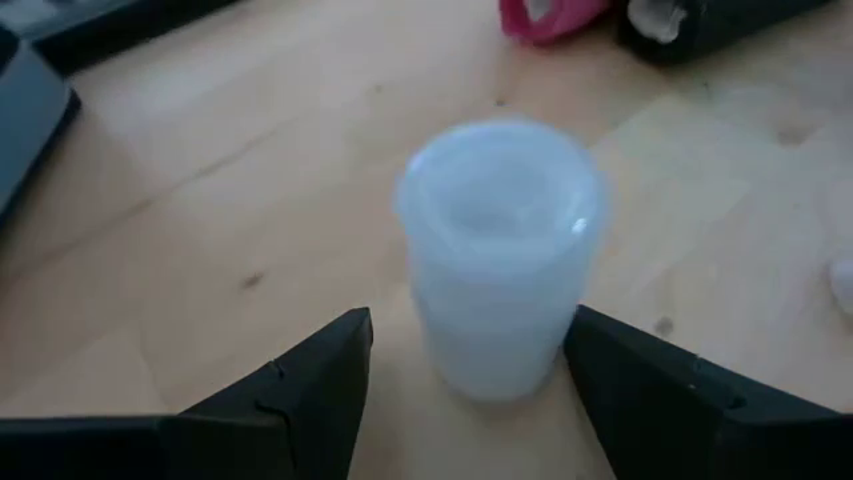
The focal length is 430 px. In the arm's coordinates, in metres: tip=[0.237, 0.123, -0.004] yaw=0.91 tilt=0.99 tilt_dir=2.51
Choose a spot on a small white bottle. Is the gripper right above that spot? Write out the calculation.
Small white bottle: pixel (496, 254)
Spot straight below the gripper: (469, 319)
Error right in the picture: about 0.002 m
Error up in the picture: about -0.010 m (as if seen from straight overhead; perspective puts the point's pixel above the landing spot)
Picture right, in the arm's axes = (cos(yaw), sin(yaw)) = (cos(0.91), sin(0.91)) = (0.614, 0.790)
Picture up, in the arm's axes = (-sin(yaw), cos(yaw)) = (-0.790, 0.614)
Move = error right * picture right + error up * picture up = 0.002 * (0.614, 0.790) + (-0.010) * (-0.790, 0.614) = (0.009, -0.005) m
Target = tip + move = (0.237, 0.123) + (0.009, -0.005) = (0.246, 0.118) m
Length of the move = sqrt(0.009^2 + (-0.005)^2) = 0.010 m
Lined up (within 0.02 m)? 0.010 < 0.02, so yes
